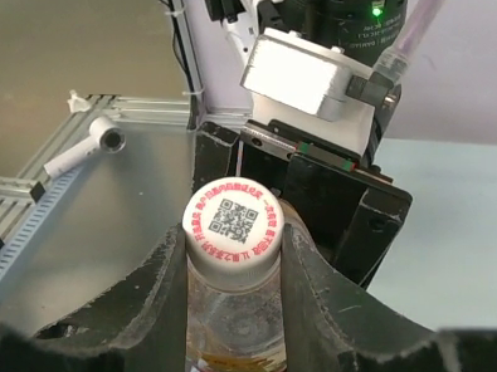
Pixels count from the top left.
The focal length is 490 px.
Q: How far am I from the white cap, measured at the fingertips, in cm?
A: About 0.6 centimetres.
